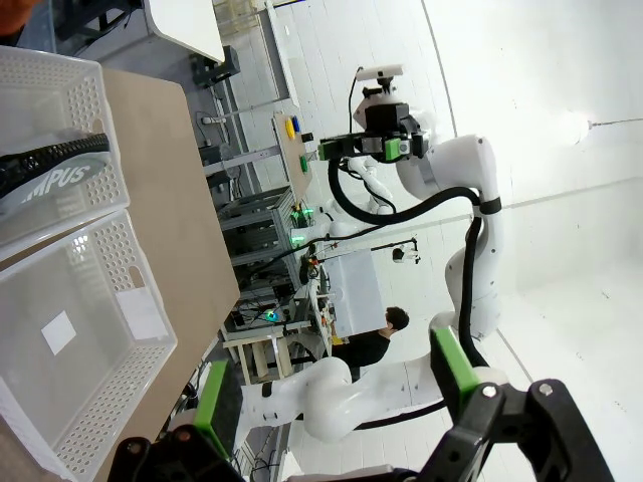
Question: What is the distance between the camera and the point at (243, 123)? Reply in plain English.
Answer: The camera is separated from the point at (243, 123) by 367.6 cm.

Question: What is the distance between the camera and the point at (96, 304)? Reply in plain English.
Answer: The camera is separated from the point at (96, 304) by 47.0 cm.

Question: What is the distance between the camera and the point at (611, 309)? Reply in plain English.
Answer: The camera is separated from the point at (611, 309) by 332.3 cm.

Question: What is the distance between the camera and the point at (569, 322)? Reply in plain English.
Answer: The camera is separated from the point at (569, 322) by 346.2 cm.

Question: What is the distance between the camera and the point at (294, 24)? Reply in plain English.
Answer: The camera is separated from the point at (294, 24) by 332.7 cm.

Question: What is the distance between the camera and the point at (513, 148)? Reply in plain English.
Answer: The camera is separated from the point at (513, 148) by 368.2 cm.

